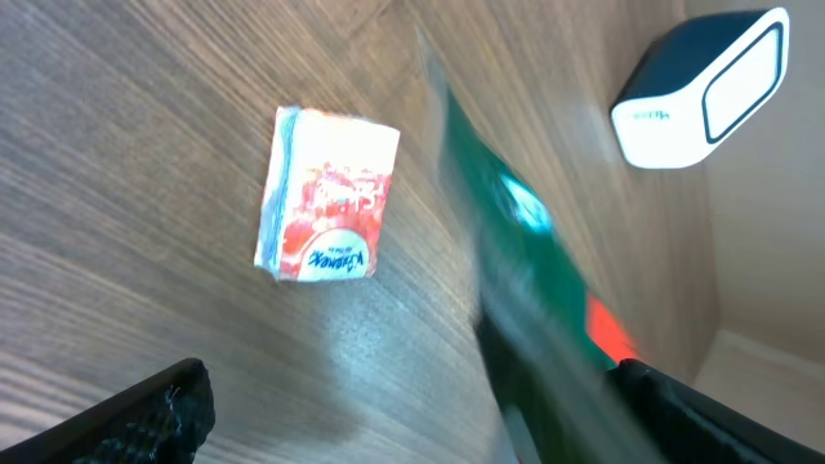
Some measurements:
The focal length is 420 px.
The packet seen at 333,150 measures 5.5 centimeters across.
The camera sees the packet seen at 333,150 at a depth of 17.9 centimeters.
